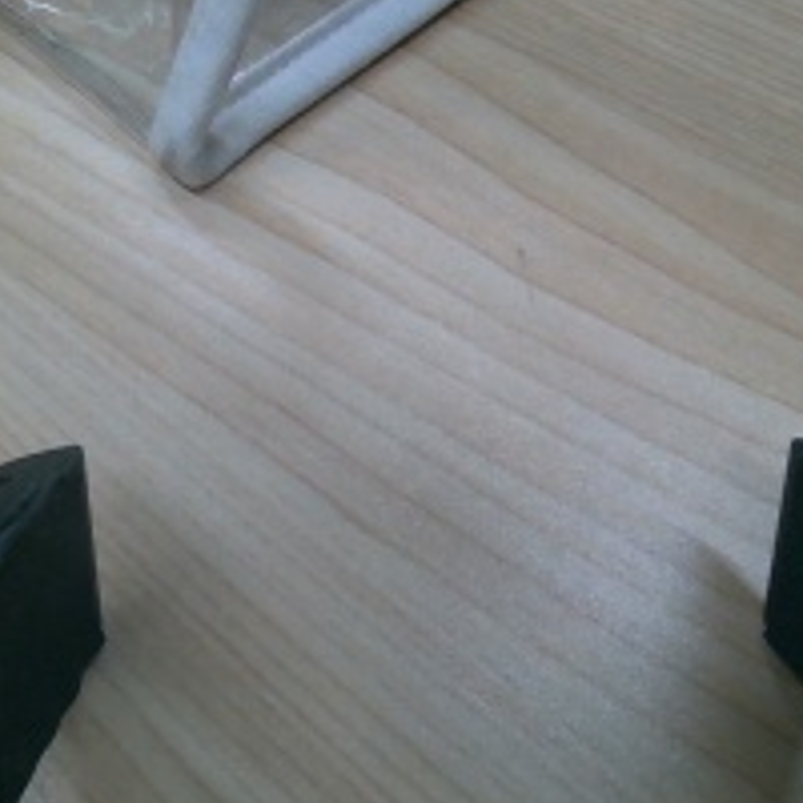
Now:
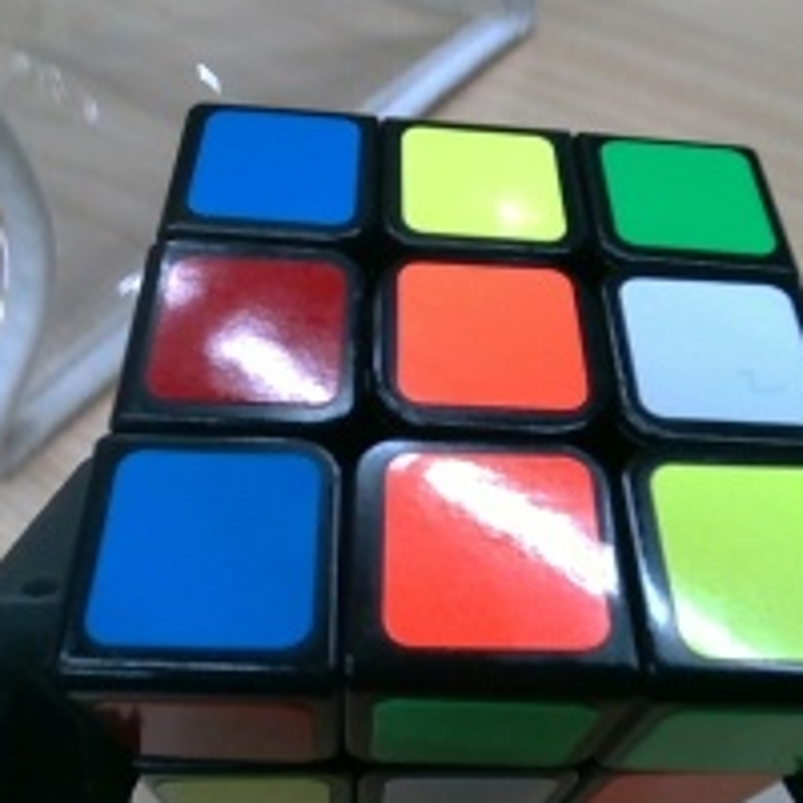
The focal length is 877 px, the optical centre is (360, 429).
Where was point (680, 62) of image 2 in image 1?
out of view
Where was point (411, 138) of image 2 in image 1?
out of view
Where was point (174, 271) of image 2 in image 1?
out of view
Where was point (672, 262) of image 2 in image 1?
out of view
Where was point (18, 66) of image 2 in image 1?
out of view
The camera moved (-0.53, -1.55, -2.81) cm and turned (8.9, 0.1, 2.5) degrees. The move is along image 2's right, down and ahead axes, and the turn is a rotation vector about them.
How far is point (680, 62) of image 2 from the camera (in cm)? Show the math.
In image 1: out of view, so can't triangulate
Estimated depth ~ 24.9 cm
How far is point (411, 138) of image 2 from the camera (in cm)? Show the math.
In image 1: out of view, so can't triangulate
Estimated depth ~ 8.8 cm
